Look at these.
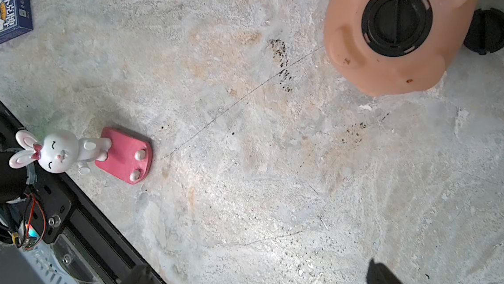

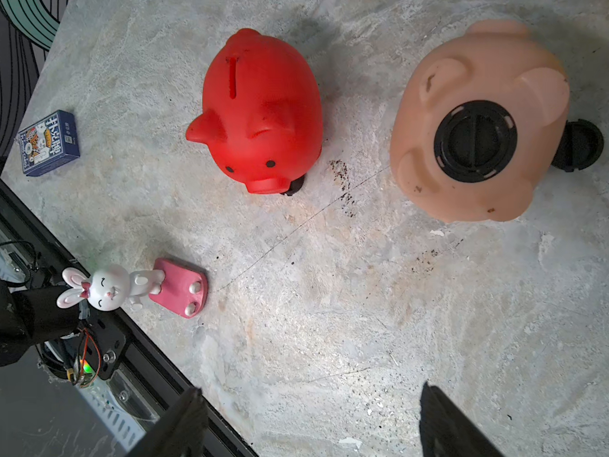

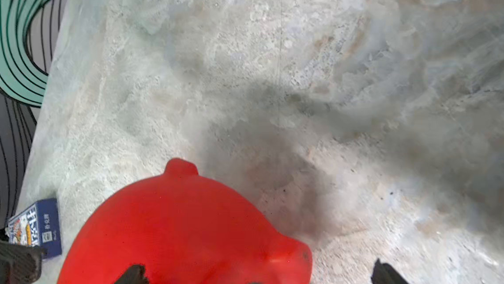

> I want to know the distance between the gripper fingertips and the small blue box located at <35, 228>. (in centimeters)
33.1 cm.
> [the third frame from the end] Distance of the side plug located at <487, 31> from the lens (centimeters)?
25.9 cm.
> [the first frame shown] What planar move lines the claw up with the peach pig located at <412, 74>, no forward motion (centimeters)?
Right 10.6 cm, then up 1.8 cm.
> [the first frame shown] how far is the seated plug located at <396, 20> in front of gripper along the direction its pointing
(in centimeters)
14.2 cm.
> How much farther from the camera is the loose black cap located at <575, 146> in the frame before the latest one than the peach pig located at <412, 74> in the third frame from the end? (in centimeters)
3.7 cm.
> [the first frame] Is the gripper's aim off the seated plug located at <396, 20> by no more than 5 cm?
No.
